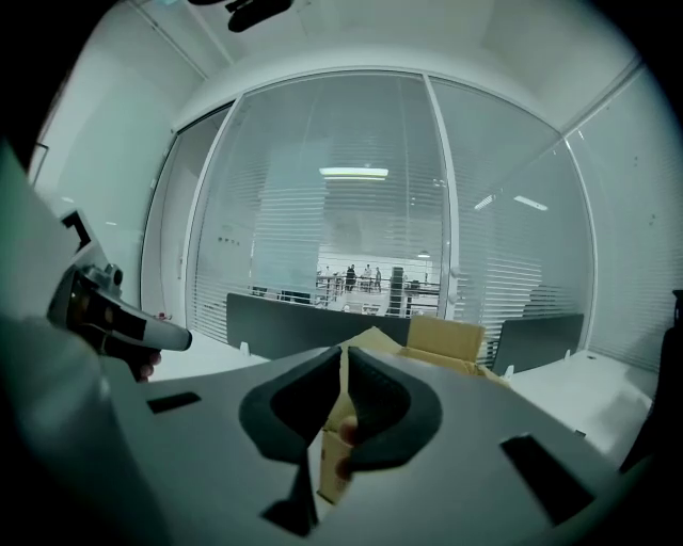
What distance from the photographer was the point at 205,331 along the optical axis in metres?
0.658

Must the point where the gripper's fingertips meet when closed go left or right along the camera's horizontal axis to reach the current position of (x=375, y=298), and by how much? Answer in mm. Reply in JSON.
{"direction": "right", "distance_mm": 129}

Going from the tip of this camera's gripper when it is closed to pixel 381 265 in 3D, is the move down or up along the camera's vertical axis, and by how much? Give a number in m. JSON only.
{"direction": "up", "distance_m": 0.062}

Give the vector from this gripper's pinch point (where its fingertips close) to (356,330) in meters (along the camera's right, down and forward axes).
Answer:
(0.055, 0.160, 0.415)

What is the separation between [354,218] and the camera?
61.3cm

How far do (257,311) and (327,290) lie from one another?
286mm

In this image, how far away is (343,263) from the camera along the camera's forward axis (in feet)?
2.031

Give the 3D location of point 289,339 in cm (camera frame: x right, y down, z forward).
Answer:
(-19.6, 26.8, 55.0)

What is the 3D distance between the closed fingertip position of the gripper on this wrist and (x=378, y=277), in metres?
0.509

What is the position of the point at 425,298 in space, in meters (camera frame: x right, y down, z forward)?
(0.311, 0.116, 0.564)

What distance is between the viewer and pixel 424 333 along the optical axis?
344 millimetres

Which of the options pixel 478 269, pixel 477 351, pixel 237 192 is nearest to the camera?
pixel 477 351

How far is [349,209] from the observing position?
2.020 ft

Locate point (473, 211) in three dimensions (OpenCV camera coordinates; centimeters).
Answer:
(51.6, -22.1, 51.6)

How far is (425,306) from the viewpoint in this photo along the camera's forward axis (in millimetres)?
562

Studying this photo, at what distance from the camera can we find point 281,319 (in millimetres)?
557

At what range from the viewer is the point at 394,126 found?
59.2cm

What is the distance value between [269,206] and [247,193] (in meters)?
0.165

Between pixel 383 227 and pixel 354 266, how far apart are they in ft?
0.601

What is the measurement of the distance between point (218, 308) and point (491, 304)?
1210mm

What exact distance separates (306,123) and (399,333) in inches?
41.04

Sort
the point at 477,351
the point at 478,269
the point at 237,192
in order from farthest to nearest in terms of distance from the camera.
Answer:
1. the point at 237,192
2. the point at 478,269
3. the point at 477,351

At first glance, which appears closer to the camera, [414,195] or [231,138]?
[414,195]

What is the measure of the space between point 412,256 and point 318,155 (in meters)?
0.599

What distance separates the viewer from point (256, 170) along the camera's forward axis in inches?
26.82

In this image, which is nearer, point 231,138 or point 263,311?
point 263,311

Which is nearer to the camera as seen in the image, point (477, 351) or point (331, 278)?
point (477, 351)
